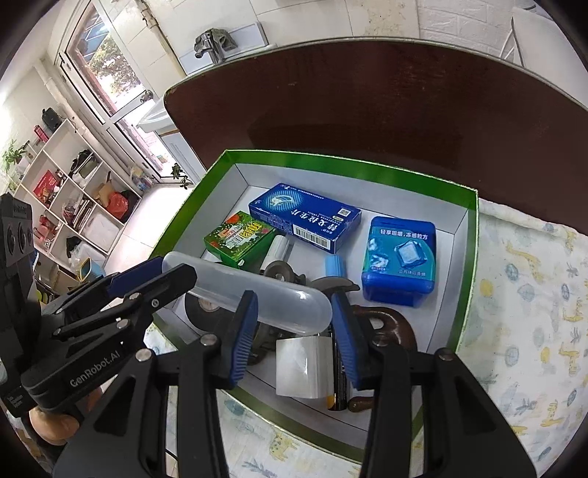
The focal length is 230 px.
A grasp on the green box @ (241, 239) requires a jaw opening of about 2.4 inches.
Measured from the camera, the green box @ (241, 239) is 8.8 inches away.
